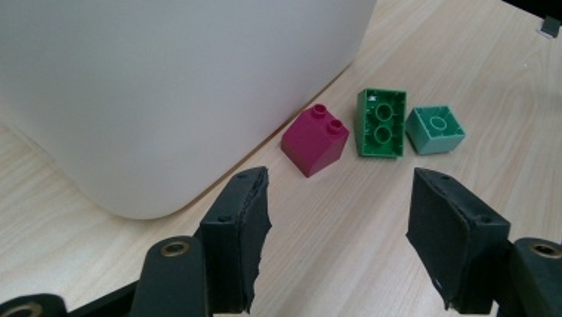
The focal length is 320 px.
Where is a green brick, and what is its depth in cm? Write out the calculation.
Pixel: (382, 122)
Opposite edges: (378, 157), (382, 89)
Size in pixels = sqrt((382 - 378)^2 + (157 - 89)^2) = 68 px
Physical size: about 5.0 cm
Depth = focal length * physical size / size in pixels = 320 * 5.0 / 68 = 23.5 cm
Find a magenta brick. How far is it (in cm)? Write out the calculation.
Pixel: (315, 139)
Opposite edges: (294, 162), (337, 119)
Size in pixels = sqrt((337 - 294)^2 + (162 - 119)^2) = 61 px
Physical size: about 4.1 cm
Depth = focal length * physical size / size in pixels = 320 * 4.1 / 61 = 21.5 cm
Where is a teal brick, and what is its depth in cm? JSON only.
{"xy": [435, 129], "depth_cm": 23.9}
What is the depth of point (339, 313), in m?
0.18
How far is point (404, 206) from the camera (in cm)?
22.1
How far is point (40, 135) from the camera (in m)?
0.12
